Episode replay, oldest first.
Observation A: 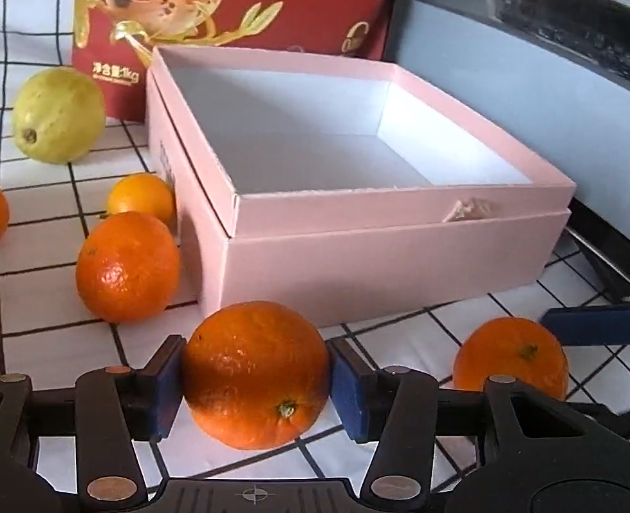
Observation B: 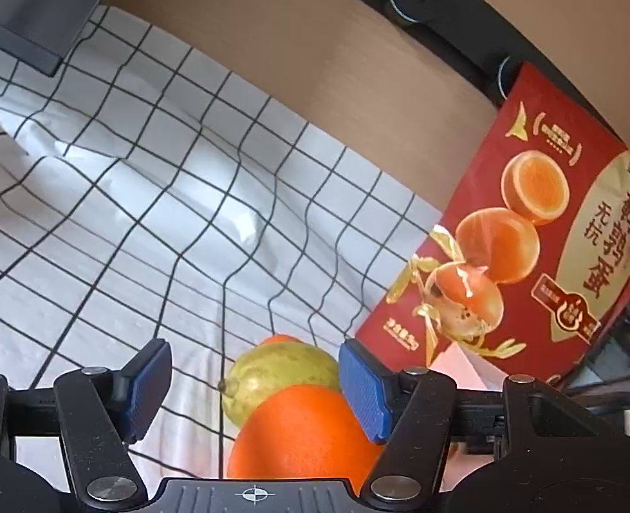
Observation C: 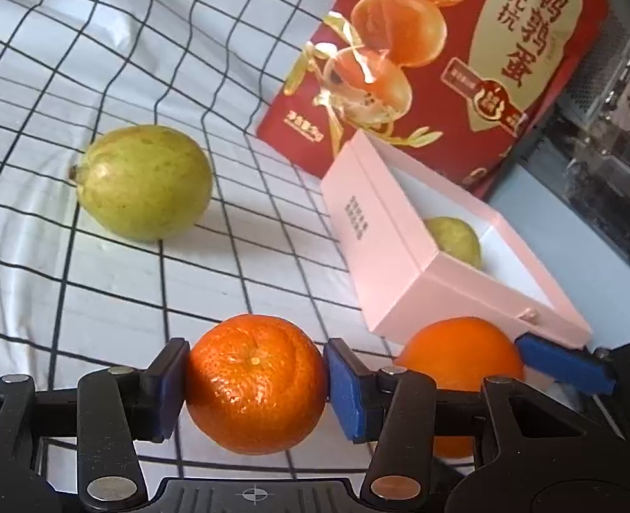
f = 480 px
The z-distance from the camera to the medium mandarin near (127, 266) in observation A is 16.7 cm.
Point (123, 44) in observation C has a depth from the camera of 34.9 cm.
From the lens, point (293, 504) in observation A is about 6.1 cm away.
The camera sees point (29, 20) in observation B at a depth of 28.0 cm.
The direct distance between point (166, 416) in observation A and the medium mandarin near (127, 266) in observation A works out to 7.8 cm.
